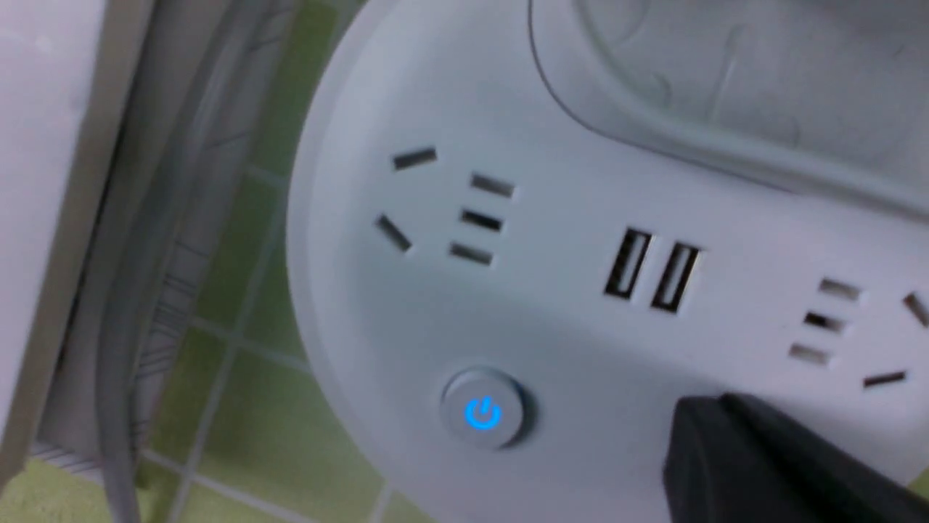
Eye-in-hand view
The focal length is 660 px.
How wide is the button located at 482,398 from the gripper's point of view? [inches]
Approx. 0.6 inches.
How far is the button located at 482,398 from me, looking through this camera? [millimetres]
Approx. 117 millimetres.
